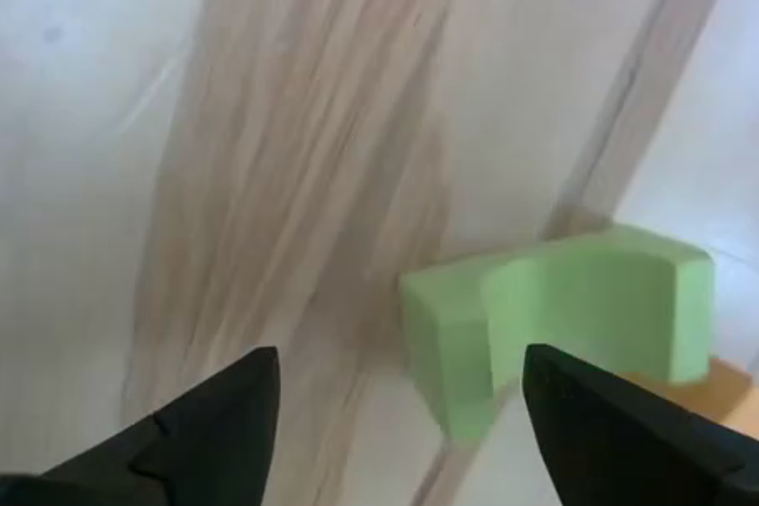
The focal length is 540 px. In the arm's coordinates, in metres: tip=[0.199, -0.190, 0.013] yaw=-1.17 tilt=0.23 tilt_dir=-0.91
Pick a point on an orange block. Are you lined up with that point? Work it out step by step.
Orange block: pixel (754, 408)
Going straight down, the gripper lands at: (372, 327)
Error right in the image: about 0.083 m
Error up in the image: about -0.014 m
Image right, in the arm's axes = (cos(yaw), sin(yaw)) = (cos(-1.17), sin(-1.17)) = (0.390, -0.921)
Image up, in the arm's axes = (-sin(yaw), cos(yaw)) = (0.921, 0.390)
Move = error right * image right + error up * image up = 0.083 * (0.390, -0.921) + (-0.014) * (0.921, 0.390) = (0.019, -0.082) m
Target = tip + move = (0.199, -0.190) + (0.019, -0.082) = (0.218, -0.272) m
Distance to move = sqrt(0.019^2 + (-0.082)^2) = 0.084 m
Lined up (within 0.02 m)? 0.084 >= 0.02, so no
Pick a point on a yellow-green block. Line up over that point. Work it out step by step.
Yellow-green block: pixel (565, 312)
Going straight down, the gripper lands at: (372, 327)
Error right in the image: about 0.044 m
Error up in the image: about 0.005 m
Image right, in the arm's axes = (cos(yaw), sin(yaw)) = (cos(-1.17), sin(-1.17)) = (0.390, -0.921)
Image up, in the arm's axes = (-sin(yaw), cos(yaw)) = (0.921, 0.390)
Move = error right * image right + error up * image up = 0.044 * (0.390, -0.921) + 0.005 * (0.921, 0.390) = (0.022, -0.039) m
Target = tip + move = (0.199, -0.190) + (0.022, -0.039) = (0.221, -0.229) m
Distance to move = sqrt(0.022^2 + (-0.039)^2) = 0.045 m
Lined up already (within 0.02 m)? 0.045 >= 0.02, so no
